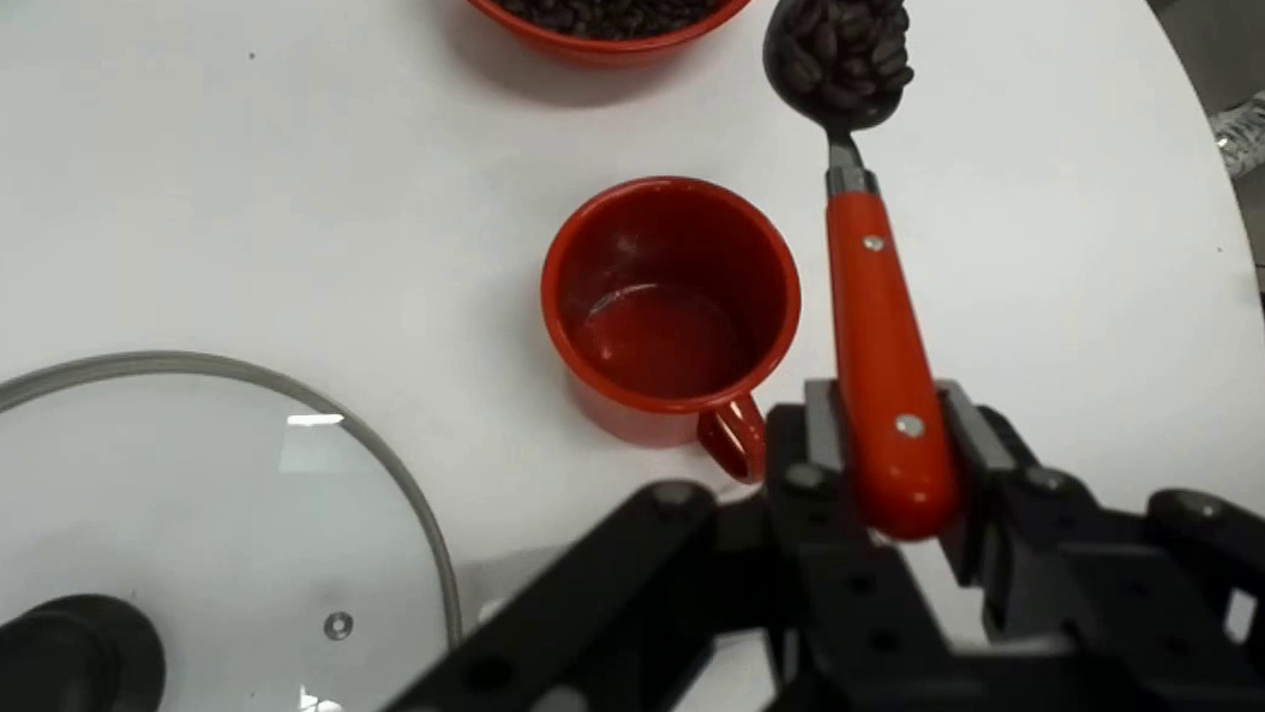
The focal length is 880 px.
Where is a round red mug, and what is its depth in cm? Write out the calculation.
Position in the image: (667, 268)
Edge pixels: (637, 443), (695, 181)
Apparent size = sqrt((695 - 637)**2 + (443 - 181)**2) = 268 px
Actual size ~ 11.0 cm
Depth = focal length * actual size / apparent size = 880 * 11.0 / 268 = 36.1 cm
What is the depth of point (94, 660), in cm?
27.2
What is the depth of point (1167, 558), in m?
0.104
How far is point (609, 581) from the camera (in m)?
0.102
